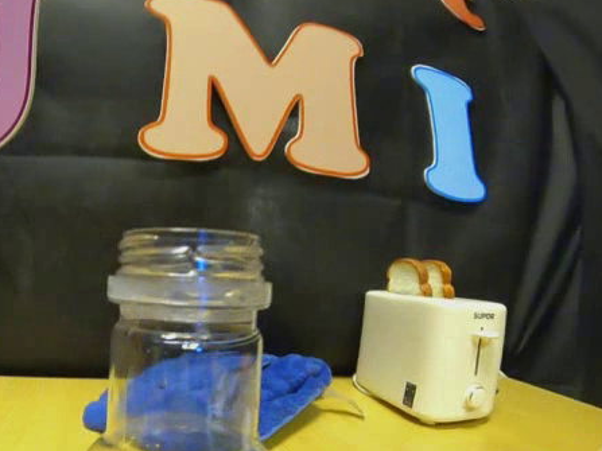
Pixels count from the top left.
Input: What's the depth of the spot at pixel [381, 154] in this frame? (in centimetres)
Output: Around 69.8 cm.
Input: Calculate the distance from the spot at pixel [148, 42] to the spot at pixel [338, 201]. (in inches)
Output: Around 15.1 in.
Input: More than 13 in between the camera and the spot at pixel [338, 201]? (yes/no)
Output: Yes.
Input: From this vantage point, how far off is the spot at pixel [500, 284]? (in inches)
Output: Around 28.4 in.
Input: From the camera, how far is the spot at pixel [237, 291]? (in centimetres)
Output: Around 9.6 cm.
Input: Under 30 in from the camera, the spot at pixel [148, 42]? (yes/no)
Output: Yes.
